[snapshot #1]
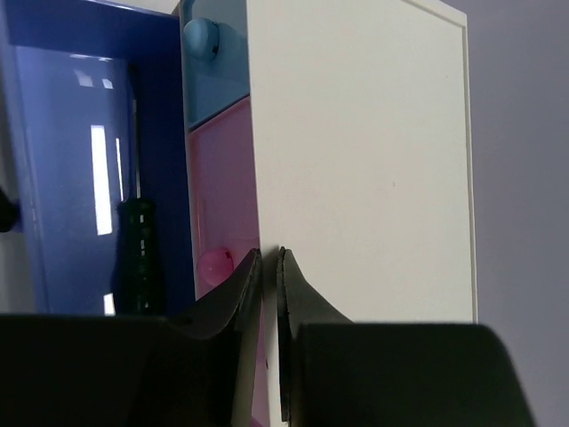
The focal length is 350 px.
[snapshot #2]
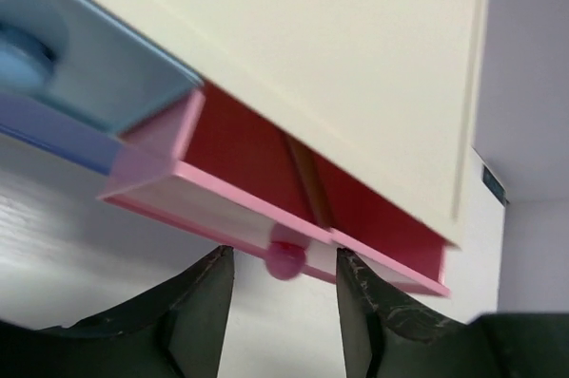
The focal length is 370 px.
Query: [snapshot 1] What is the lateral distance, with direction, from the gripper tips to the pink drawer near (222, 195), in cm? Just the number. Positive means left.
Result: +2.2
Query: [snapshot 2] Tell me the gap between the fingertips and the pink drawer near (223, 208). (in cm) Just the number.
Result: 3.7
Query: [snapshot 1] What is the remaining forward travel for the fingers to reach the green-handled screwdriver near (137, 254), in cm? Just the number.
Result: 5.2
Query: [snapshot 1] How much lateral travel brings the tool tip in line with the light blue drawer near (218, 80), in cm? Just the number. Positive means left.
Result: +2.4
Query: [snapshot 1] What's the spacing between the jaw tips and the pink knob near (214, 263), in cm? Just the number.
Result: 2.6
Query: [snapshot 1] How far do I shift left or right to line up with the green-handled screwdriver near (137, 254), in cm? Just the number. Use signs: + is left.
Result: +9.7
